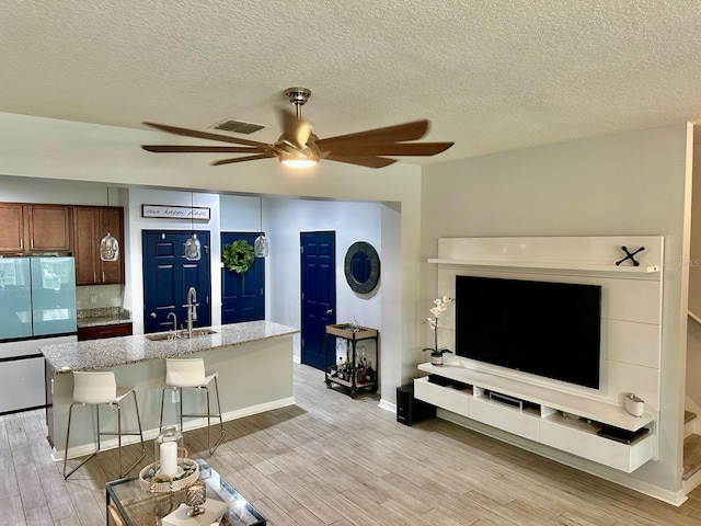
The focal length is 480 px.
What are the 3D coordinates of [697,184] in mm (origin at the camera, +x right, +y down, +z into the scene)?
(3090, -698, 4246)

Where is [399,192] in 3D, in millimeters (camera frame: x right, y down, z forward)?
(510, -740, 4988)

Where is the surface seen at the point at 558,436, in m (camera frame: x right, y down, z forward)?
(1.57, 1.32, 3.61)

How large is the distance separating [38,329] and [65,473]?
2148 millimetres

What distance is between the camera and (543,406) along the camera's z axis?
3736mm

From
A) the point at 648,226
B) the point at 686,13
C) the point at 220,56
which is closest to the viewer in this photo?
the point at 686,13

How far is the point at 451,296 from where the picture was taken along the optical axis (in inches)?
189

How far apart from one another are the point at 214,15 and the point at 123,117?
5.57ft

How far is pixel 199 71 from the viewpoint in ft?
7.40

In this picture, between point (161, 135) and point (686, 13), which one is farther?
point (161, 135)

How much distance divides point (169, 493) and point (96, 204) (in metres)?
4.47

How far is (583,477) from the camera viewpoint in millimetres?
3750

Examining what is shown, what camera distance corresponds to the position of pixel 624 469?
10.6 feet

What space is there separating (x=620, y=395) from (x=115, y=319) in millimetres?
5543

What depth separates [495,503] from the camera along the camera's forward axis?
339 centimetres

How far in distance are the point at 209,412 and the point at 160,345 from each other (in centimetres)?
89

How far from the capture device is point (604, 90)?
101 inches

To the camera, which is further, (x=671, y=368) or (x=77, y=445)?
(x=77, y=445)

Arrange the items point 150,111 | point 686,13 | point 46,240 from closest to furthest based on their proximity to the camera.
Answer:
point 686,13
point 150,111
point 46,240

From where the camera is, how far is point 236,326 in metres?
5.50

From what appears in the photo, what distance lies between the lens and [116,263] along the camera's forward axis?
6.14 meters

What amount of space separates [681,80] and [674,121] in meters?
0.94

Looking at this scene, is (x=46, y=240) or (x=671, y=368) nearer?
(x=671, y=368)
